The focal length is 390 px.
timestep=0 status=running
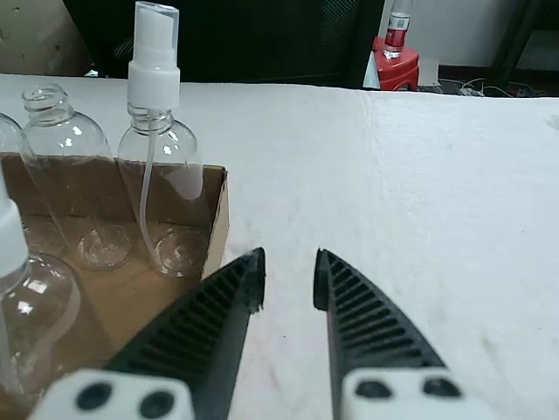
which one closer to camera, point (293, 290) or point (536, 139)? point (293, 290)
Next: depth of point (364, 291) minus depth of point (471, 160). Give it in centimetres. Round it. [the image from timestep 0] -34
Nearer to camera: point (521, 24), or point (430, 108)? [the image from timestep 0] point (430, 108)
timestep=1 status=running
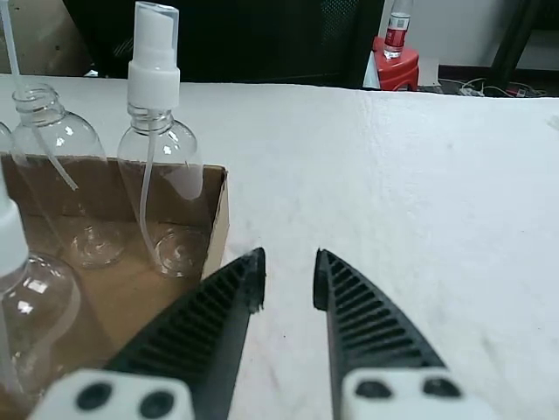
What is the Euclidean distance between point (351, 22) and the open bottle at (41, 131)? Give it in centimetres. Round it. 53
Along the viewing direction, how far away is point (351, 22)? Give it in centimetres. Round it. 62
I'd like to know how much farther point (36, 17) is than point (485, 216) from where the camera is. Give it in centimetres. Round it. 94
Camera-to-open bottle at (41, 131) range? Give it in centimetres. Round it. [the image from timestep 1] 22
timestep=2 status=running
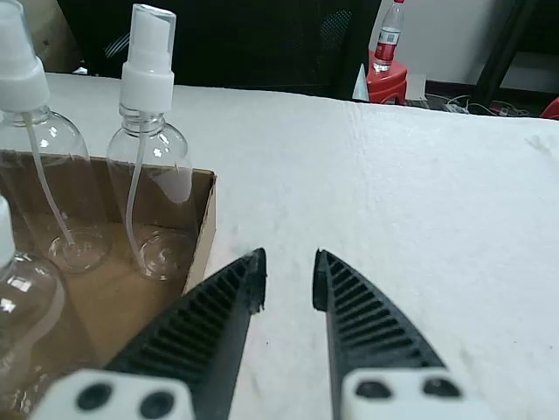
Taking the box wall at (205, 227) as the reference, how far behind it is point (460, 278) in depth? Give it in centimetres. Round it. 6
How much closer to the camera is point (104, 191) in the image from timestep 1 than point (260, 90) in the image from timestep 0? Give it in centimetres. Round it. 27
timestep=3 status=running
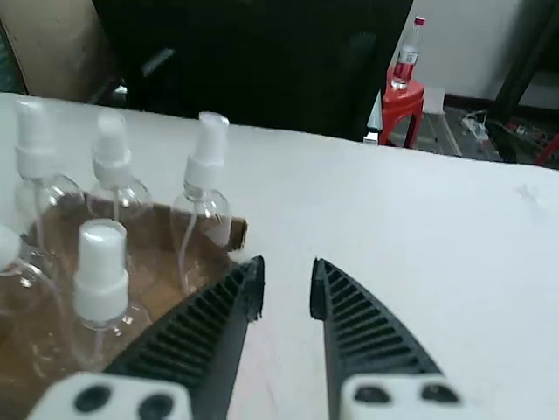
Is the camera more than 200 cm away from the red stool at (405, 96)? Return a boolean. False
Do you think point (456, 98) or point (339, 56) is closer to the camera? point (339, 56)
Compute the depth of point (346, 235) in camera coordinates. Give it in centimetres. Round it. 39
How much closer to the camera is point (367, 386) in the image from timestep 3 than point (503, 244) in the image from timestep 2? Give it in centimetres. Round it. 30
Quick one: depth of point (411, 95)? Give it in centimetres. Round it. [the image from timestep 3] 120
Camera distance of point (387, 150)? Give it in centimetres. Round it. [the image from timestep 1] 45
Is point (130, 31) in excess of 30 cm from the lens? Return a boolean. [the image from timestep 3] True
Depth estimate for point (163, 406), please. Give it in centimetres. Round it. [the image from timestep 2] 7
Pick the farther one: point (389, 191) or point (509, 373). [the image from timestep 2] point (389, 191)
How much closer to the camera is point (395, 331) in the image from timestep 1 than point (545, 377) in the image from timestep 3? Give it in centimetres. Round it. 22
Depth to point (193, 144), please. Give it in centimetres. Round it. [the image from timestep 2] 45
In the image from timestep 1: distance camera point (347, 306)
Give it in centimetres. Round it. 10
